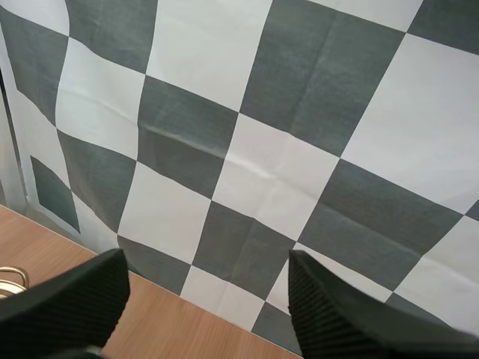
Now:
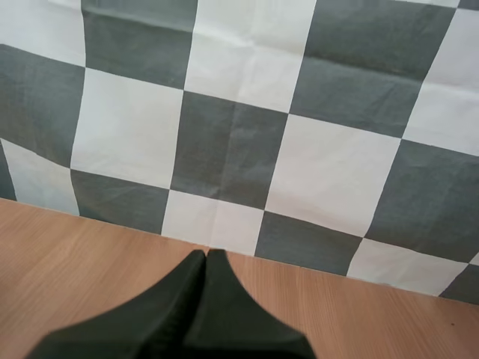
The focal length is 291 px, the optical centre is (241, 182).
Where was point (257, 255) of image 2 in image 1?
[252, 330]
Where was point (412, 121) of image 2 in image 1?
[406, 283]
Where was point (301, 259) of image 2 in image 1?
[290, 344]
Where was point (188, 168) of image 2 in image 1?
[208, 254]
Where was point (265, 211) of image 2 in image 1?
[265, 302]
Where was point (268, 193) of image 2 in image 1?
[270, 291]
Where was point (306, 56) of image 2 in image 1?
[320, 202]
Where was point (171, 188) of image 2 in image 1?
[192, 264]
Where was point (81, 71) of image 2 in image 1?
[133, 163]
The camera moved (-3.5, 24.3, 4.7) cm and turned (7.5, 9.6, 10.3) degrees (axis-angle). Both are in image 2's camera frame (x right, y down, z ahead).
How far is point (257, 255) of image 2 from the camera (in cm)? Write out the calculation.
Match in image 1: (252, 330)
Lens distortion: small
With the camera's turn undone = (252, 330) rotated by (-7.5, -9.6, -10.3) degrees = (234, 381)
Shift in y = 381 - 255 = 126 px
Pixels from centre = 381 - 182 = 199 px
Depth = (focal length * move down - pixels from centre * move ahead) / shift = (291 * 24.3 - 199 * 4.7) / 126 = (7071.3 - 935.3) / 126 = 6136 / 126 = 48.7 cm
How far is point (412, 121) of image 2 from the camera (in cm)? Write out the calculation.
Match in image 1: (406, 283)
Lens distortion: small
With the camera's turn undone = (406, 283) rotated by (-7.5, -9.6, -10.3) degrees = (370, 291)
Shift in y = 291 - 121 = 170 px
Pixels from centre = 291 - 182 = 109 px
Depth = (focal length * move down - pixels from centre * move ahead) / shift = (291 * 24.3 - 109 * 4.7) / 170 = (7071.3 - 512.3) / 170 = 6559 / 170 = 38.6 cm
